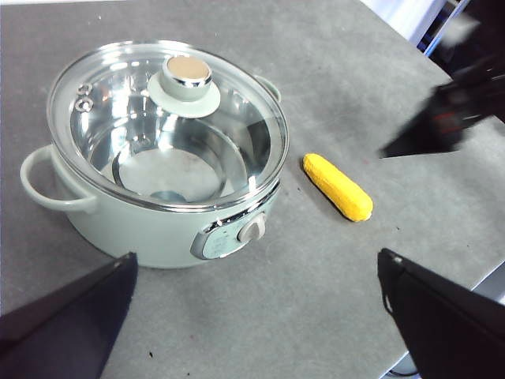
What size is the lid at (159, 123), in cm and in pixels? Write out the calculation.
Physical size ≈ 23.3 cm
Edge pixels: (55, 83), (279, 170)
Size in the image = √((279 − 55)² + (170 − 83)²) = 240 px
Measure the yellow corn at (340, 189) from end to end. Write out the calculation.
Physical size ≈ 13.6 cm
Edge pixels: (305, 154), (369, 218)
Size in the image = √((369 − 305)² + (218 − 154)²) = 91 px
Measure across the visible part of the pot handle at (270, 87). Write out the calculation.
Physical size ≈ 4.3 cm
Edge pixels: (259, 75), (281, 98)
Size in the image = √((281 − 259)² + (98 − 75)²) = 32 px
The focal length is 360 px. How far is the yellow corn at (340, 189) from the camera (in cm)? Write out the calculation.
Depth = focal length × physical size / size in the image = 360 × 13.6 / 91 = 53.8 cm
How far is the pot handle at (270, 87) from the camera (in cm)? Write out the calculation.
Depth = focal length × physical size / size in the image = 360 × 4.3 / 32 = 48.4 cm
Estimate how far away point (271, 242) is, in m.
0.48
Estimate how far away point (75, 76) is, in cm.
36.5
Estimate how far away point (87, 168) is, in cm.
31.0
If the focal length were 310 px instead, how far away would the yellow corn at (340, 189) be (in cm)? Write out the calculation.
Depth = focal length × physical size / size in the image = 310 × 13.6 / 91 = 46.3 cm
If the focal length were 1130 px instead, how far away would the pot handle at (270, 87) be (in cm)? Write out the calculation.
Depth = focal length × physical size / size in the image = 1130 × 4.3 / 32 = 151.8 cm
